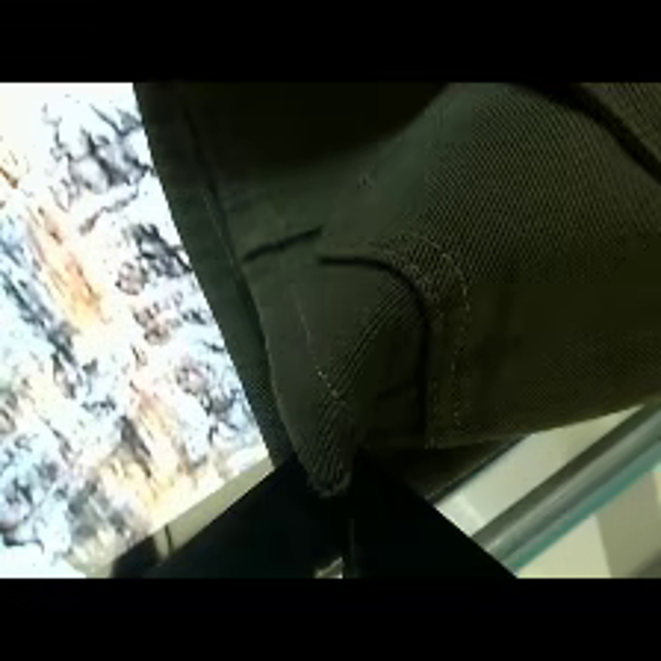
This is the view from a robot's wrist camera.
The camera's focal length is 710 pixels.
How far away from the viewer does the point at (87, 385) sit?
Maybe 12.2 in.
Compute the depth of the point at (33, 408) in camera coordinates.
The camera is 12.1 in from the point at (33, 408).
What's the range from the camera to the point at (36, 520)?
I'd estimate 12.5 in.
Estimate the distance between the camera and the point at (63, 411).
12.2 in or so.
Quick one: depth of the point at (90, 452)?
The camera is 12.4 in from the point at (90, 452).
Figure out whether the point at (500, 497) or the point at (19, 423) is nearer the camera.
The nearer one is the point at (19, 423).
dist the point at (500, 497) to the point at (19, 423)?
Roughly 9.1 in in a straight line.
